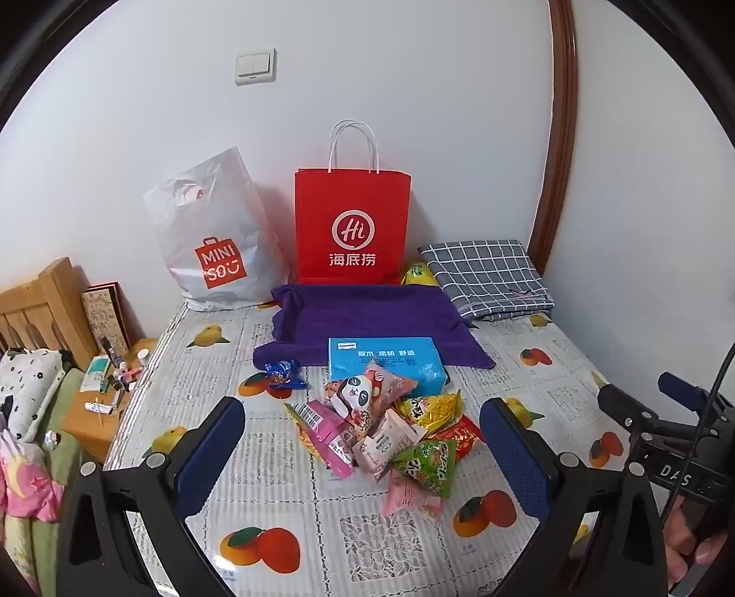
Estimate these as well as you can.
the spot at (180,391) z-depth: 14.2 inches
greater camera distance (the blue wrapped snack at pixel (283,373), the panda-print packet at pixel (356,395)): the blue wrapped snack
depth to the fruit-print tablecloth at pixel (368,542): 8.6 inches
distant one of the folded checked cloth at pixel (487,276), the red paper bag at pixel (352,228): the folded checked cloth
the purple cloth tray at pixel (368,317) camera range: 22.0 inches
